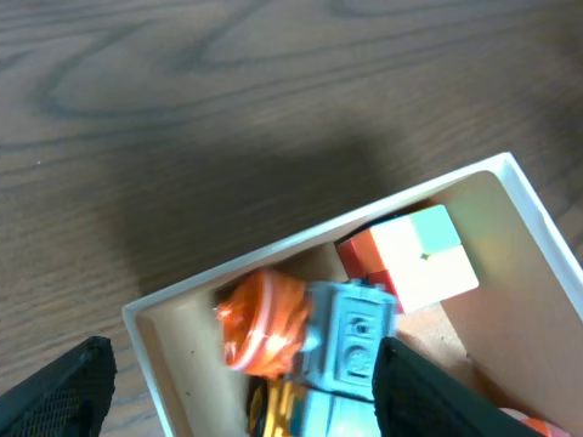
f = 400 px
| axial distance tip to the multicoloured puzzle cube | 11.4 cm |
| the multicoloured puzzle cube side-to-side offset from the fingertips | 9.2 cm right |
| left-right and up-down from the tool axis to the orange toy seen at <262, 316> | 1.3 cm right, 5.0 cm down |
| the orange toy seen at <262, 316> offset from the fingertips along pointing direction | 7.5 cm |
